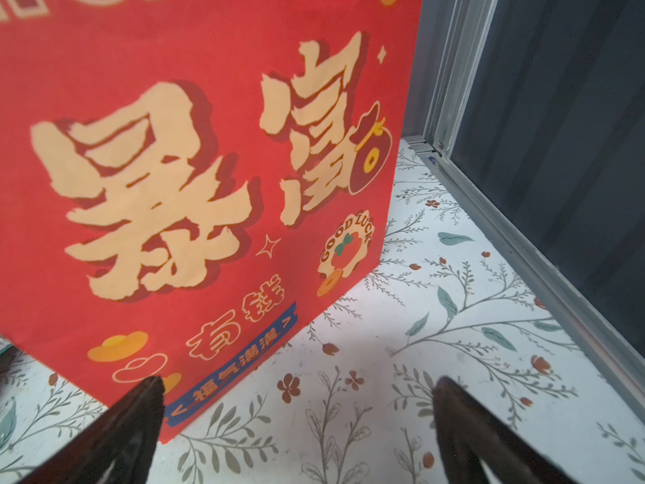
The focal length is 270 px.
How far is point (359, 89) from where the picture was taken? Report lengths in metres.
0.130 metres
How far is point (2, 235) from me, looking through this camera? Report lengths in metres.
0.068 metres
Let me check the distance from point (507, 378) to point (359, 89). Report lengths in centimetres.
20.0 centimetres
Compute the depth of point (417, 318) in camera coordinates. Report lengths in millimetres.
228 millimetres
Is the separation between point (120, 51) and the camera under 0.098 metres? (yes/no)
yes
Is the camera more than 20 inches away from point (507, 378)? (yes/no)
no
